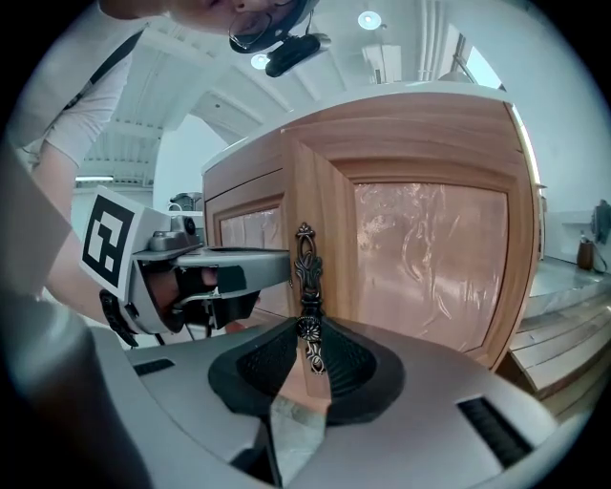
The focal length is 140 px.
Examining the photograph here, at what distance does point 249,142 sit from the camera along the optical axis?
240 mm

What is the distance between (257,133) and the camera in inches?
9.02
